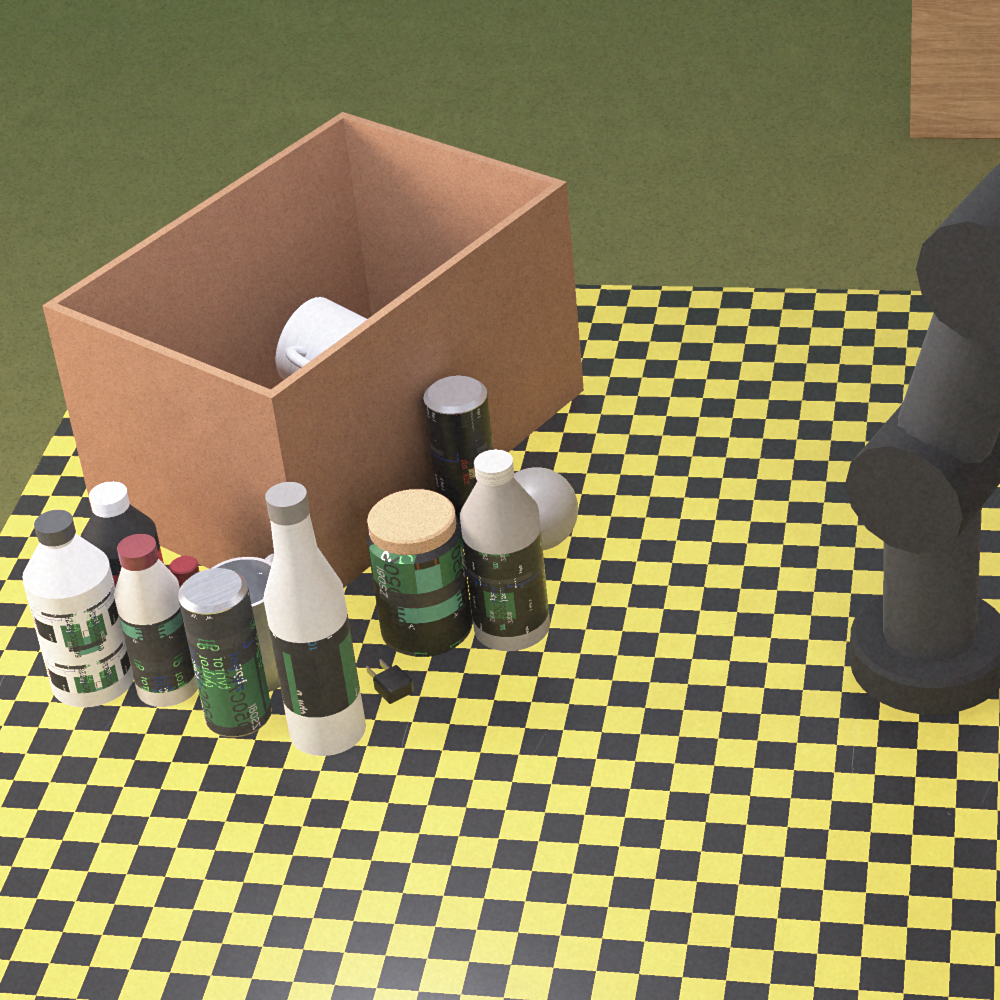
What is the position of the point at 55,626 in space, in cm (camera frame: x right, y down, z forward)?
(-34.7, 9.9, 188.5)

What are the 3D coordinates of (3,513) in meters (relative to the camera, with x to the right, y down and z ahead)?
(-0.665, 0.018, 3.238)

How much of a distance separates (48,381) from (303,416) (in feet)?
5.435

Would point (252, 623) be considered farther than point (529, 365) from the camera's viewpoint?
No

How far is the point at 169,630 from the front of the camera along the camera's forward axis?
1885mm

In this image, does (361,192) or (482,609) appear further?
(361,192)

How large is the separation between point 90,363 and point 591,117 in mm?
2086

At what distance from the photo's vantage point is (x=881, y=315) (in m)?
2.281

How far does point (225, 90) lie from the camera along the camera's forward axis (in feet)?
13.658

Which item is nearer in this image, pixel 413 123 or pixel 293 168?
pixel 293 168

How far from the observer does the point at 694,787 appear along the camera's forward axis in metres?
1.801

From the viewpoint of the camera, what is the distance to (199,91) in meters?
4.169

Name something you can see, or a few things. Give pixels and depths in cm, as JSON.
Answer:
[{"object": "plug", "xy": [391, 682], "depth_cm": 190.0}, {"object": "bottle", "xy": [504, 557], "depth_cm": 188.4}]

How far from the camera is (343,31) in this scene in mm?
4304

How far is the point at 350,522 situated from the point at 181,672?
196mm

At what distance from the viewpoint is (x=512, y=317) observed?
2.095 m

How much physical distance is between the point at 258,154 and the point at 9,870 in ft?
7.653

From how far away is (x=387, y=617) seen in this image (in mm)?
1928
